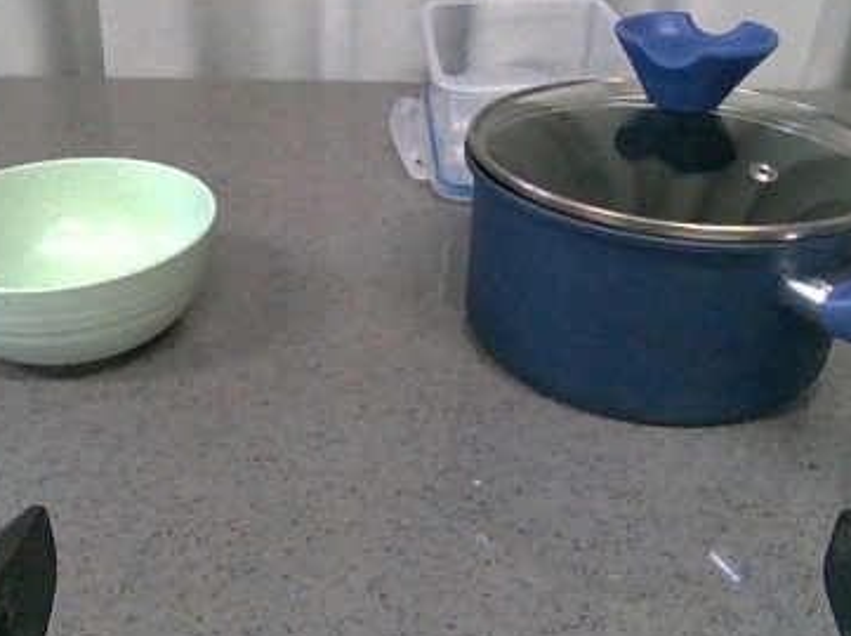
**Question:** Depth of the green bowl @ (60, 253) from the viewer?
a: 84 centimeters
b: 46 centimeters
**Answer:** b

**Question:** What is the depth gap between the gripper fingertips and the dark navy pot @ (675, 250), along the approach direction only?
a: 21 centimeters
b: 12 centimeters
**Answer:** a

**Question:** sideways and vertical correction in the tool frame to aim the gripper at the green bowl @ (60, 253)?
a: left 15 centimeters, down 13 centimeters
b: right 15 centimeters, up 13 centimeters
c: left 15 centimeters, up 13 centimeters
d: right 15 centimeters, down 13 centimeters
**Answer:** a

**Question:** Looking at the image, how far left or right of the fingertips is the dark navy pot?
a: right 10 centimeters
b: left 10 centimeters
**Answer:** a

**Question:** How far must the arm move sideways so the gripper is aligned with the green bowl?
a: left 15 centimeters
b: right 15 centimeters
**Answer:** a

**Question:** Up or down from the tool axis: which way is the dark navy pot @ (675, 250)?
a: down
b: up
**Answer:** a

